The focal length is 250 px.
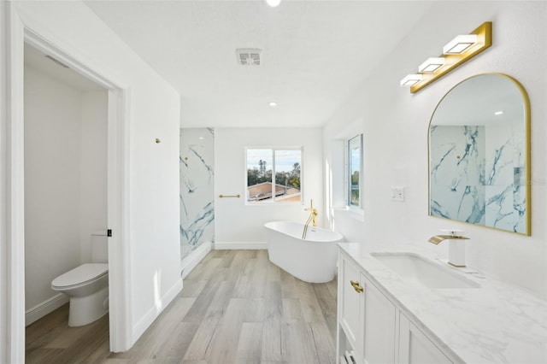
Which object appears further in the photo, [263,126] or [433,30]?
[263,126]

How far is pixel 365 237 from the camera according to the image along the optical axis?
2.59 meters

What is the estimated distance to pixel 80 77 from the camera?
2.53 m

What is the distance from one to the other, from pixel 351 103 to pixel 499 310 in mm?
2560

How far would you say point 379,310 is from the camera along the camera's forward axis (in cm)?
104

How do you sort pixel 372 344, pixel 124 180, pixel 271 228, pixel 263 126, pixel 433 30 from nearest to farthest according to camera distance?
pixel 372 344
pixel 433 30
pixel 124 180
pixel 271 228
pixel 263 126

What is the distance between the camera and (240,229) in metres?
4.79

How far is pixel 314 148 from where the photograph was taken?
15.7 feet

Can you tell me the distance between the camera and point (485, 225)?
44.7 inches

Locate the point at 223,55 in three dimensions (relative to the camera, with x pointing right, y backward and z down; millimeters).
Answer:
(-414, -2035, -1051)

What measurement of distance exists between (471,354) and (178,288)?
2916 millimetres

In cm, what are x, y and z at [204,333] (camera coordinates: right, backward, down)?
(-59, -211, 130)

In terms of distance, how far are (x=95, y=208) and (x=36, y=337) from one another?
128 centimetres

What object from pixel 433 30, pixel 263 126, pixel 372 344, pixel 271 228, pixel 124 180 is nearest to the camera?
pixel 372 344

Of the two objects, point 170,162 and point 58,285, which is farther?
point 170,162

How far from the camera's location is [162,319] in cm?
233

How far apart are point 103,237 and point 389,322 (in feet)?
9.31

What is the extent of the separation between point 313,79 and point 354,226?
1763mm

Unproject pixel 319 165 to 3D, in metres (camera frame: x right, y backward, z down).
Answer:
(0.89, -4.79, -0.32)

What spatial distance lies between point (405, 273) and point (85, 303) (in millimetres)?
2697

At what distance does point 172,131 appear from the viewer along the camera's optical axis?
2.76 meters

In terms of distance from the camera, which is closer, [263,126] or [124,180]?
[124,180]

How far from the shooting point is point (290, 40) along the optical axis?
1.83m
